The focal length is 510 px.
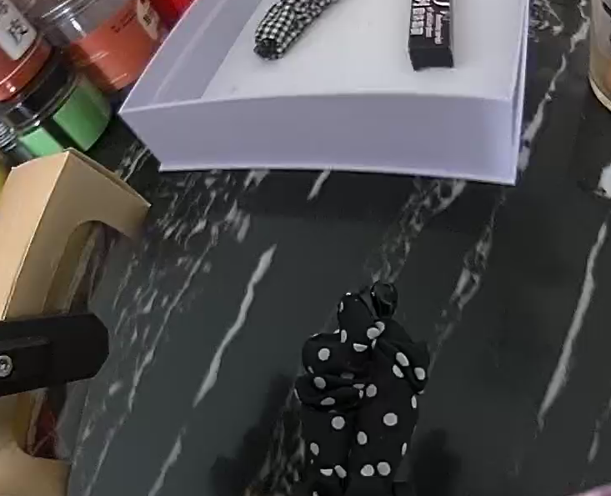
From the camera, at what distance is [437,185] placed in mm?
261

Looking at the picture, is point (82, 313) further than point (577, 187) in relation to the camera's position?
No

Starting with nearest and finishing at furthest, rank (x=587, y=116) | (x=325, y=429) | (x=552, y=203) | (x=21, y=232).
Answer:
(x=325, y=429) < (x=21, y=232) < (x=552, y=203) < (x=587, y=116)

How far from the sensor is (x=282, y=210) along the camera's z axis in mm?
285

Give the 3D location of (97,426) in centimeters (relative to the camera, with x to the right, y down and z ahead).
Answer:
(-11.7, 9.3, 25.5)

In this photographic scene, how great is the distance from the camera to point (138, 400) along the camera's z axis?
0.836 feet

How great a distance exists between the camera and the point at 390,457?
0.106 meters

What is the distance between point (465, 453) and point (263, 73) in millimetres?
281

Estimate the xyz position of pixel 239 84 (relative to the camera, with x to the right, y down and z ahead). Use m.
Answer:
(-0.048, -0.118, 0.354)

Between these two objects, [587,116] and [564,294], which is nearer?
[564,294]

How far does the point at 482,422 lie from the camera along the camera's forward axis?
194mm

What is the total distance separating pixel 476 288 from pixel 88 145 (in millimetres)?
308

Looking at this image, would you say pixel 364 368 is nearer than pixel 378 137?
Yes

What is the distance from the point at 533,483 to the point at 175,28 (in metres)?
0.342

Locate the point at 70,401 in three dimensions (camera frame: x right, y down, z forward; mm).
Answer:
(-71, 42, 137)

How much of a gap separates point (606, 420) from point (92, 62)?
41.2 cm

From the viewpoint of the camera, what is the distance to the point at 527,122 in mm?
266

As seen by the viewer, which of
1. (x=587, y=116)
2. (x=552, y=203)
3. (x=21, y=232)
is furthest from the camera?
(x=587, y=116)

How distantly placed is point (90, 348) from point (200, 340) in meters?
0.128

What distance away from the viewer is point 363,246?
0.256 m

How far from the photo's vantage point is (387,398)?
0.111 metres

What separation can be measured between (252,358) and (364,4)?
27.8 centimetres

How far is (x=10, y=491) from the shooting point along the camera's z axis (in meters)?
0.113
